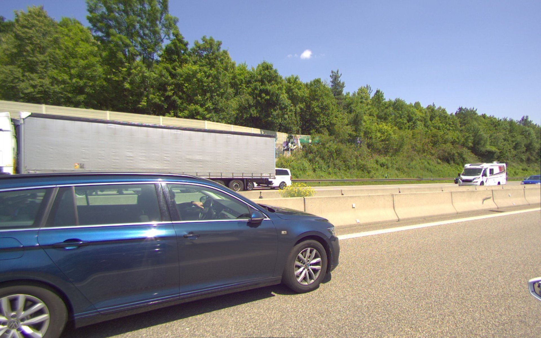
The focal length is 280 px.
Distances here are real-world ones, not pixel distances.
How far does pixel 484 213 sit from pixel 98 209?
12.1 m

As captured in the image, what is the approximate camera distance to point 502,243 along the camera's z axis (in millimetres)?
5973

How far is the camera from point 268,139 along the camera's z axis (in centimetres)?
1950

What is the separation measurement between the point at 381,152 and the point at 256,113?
105 feet

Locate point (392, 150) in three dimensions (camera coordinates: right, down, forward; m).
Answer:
(23.94, -3.93, 55.63)

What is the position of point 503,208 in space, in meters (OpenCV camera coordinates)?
(9.90, 1.53, 11.86)

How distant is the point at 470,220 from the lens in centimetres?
883

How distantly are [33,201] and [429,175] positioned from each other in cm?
5704

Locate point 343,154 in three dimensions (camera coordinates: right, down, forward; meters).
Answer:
(10.83, -2.47, 42.47)

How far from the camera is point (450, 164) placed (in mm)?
62486

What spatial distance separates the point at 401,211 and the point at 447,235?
230 centimetres

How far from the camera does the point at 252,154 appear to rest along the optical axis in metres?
18.7

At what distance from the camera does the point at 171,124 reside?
81.4 feet

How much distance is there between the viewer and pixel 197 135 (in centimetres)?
1681

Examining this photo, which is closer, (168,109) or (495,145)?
(168,109)

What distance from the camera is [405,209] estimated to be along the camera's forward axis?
9053mm

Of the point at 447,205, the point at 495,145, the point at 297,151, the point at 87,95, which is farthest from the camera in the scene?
the point at 495,145

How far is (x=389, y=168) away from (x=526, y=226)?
4393 cm

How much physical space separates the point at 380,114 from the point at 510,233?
2471 inches

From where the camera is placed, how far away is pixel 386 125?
2213 inches

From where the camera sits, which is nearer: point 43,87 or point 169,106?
point 43,87

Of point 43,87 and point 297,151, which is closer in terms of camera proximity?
point 43,87

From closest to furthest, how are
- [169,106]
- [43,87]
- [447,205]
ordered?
[447,205]
[43,87]
[169,106]
